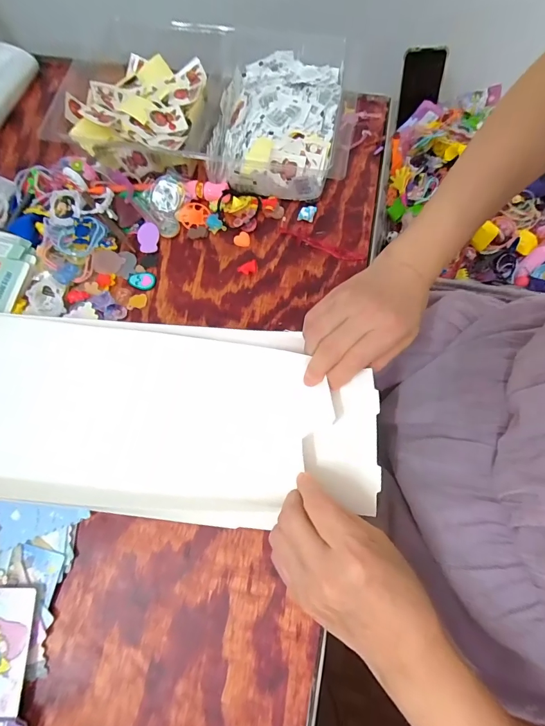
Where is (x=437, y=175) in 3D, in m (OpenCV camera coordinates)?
(0.297, -0.336, 0.664)

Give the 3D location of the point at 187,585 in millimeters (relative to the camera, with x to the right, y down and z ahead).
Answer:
(-69, 182, 303)

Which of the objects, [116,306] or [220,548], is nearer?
[220,548]

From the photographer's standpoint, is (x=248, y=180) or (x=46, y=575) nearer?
(x=46, y=575)

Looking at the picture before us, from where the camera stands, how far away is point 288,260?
40.1cm

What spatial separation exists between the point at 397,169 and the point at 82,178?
1.844 ft

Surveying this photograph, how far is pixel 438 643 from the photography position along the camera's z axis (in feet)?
0.765

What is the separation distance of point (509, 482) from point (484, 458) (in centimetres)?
6.3

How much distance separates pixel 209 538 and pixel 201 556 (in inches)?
0.58

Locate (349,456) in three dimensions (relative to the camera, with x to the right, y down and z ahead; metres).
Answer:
(0.067, 0.081, 0.322)

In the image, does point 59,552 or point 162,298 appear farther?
point 162,298

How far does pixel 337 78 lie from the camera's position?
0.436 m

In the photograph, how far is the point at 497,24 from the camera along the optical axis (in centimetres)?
80.0

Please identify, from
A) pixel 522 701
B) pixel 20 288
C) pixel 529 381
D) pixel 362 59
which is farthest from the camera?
pixel 362 59

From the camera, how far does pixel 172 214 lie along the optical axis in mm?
419

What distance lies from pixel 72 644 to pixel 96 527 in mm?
85

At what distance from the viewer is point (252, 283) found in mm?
393

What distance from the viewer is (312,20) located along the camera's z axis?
80.0 cm

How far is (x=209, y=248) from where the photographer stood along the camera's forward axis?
0.406 metres

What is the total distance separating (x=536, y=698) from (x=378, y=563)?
202mm

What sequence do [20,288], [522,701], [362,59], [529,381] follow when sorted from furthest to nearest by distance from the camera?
[362,59]
[20,288]
[522,701]
[529,381]

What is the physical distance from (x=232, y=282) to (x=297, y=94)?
0.771ft

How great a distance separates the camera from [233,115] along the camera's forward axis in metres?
0.439
